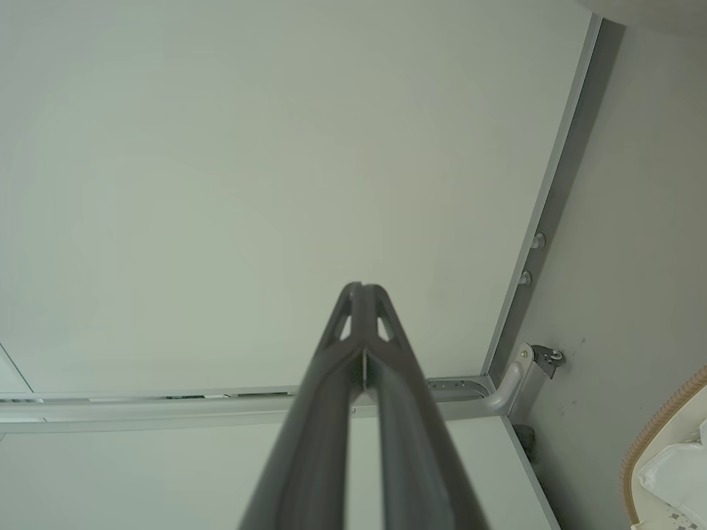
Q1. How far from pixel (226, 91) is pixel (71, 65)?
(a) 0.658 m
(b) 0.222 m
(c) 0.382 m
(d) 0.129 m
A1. b

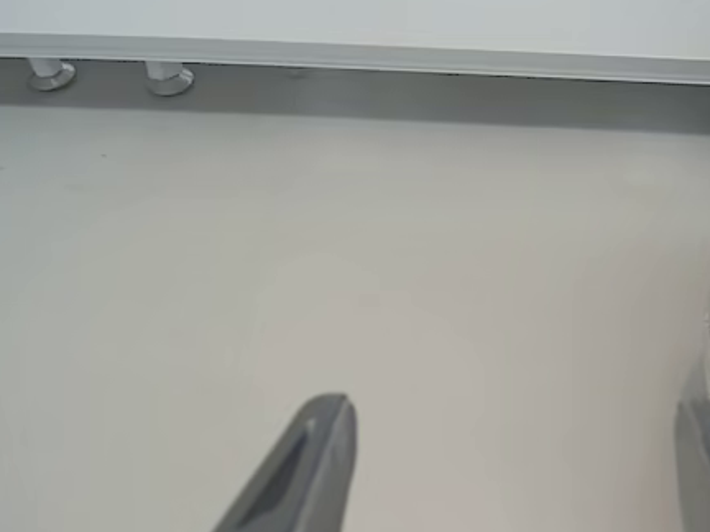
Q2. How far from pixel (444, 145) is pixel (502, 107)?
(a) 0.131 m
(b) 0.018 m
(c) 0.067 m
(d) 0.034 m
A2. c

